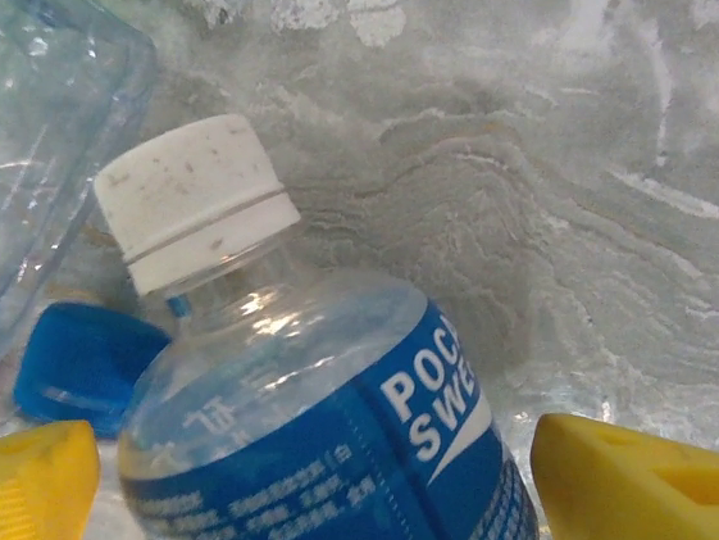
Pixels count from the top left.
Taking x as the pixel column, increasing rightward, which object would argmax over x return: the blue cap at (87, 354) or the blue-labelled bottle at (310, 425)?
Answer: The blue-labelled bottle.
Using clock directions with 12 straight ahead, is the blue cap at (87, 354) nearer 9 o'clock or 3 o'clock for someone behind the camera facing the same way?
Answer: 9 o'clock.
